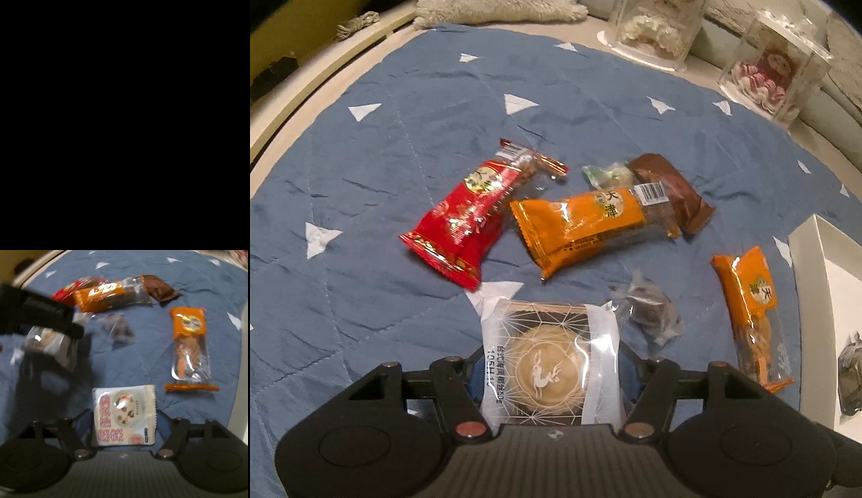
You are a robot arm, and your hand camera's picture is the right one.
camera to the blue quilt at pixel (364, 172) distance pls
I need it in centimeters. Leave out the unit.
20
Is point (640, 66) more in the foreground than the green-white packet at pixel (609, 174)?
nope
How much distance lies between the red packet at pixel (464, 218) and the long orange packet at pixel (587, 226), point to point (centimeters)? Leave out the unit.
8
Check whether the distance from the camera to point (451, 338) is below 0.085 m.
nope
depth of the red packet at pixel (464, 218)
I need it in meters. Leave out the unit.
0.18
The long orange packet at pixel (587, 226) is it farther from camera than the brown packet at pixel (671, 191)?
nope
